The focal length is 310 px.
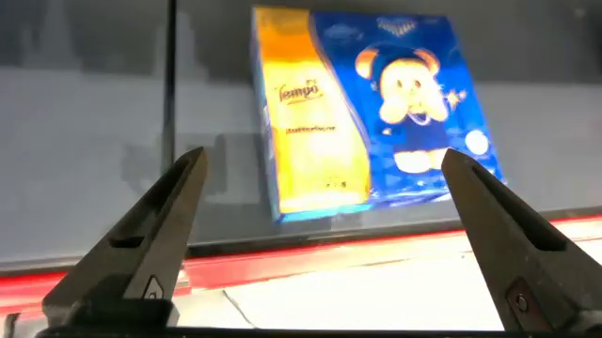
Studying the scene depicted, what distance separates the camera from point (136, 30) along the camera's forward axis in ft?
0.796

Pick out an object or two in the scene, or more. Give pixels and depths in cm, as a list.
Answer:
- blue tissue pack (376, 103): 20.6 cm

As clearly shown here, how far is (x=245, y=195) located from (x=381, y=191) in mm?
94

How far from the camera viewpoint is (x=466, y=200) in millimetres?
104

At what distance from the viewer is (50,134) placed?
20.6 cm

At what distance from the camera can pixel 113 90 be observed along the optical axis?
0.224 m

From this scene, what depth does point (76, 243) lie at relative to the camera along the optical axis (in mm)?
190

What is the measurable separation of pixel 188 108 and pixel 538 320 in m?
0.228

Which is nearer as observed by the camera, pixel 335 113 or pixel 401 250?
pixel 335 113

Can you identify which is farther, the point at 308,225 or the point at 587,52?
the point at 587,52

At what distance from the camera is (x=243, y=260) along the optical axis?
0.210m

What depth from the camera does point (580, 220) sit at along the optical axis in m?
0.276

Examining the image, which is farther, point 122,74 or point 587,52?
point 587,52

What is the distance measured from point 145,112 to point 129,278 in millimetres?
186

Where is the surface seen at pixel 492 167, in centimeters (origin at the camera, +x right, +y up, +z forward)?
(13.0, 0.2, 20.9)

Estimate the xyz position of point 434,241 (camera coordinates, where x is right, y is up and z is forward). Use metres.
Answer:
(0.108, -0.058, 0.249)

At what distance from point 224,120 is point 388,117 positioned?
0.395 ft

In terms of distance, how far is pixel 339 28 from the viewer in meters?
0.220
